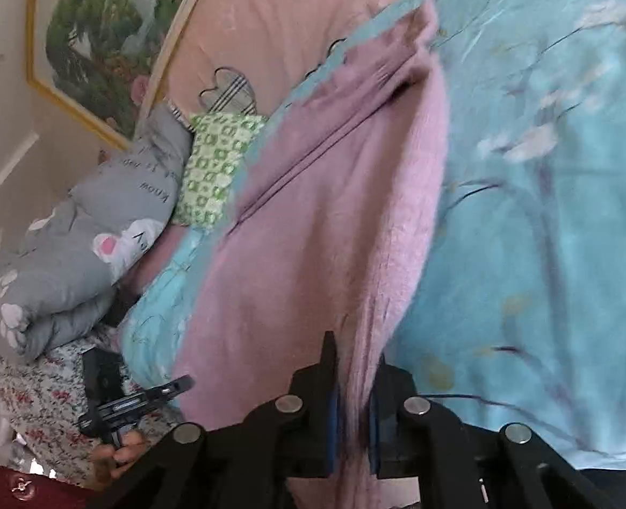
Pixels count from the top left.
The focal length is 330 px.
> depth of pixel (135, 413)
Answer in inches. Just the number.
13.1
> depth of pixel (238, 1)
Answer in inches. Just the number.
22.9
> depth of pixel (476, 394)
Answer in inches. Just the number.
3.6
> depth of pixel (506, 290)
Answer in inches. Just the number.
3.8
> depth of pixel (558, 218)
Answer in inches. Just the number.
3.4
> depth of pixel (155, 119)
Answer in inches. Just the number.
38.4
